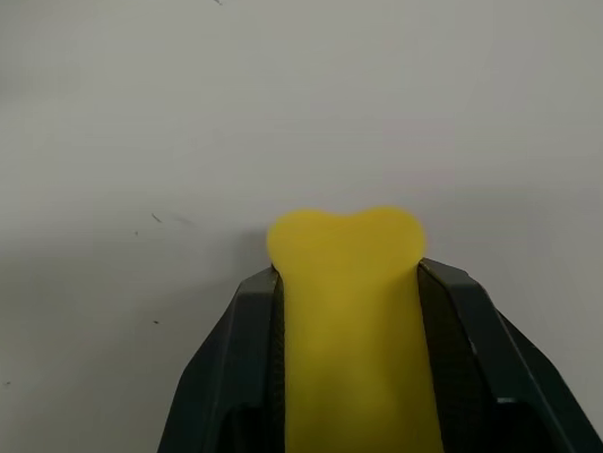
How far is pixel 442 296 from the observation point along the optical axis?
0.076 metres

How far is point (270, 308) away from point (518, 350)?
38 mm

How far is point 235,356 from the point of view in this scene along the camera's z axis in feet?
0.213

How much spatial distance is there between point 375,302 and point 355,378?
0.015 m

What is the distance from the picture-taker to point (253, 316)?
2.76 inches

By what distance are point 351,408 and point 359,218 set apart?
0.133 feet

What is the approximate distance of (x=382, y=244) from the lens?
95mm

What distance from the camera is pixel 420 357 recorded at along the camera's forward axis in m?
0.083

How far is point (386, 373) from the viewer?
0.081 m

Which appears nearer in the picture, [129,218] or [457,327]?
[457,327]

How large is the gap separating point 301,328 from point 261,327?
1.8 cm

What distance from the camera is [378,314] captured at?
0.285 feet

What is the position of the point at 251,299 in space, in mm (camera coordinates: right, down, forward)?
(-8, 12, 74)

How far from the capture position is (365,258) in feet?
0.305

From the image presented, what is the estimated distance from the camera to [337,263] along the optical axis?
9.2 centimetres

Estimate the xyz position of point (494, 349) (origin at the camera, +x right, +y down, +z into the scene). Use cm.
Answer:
(2.8, 1.8, 6.4)

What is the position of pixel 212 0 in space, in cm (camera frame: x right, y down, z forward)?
(-3.5, -8.7, 17.4)

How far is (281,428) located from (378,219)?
51 mm

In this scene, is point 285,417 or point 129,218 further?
point 129,218
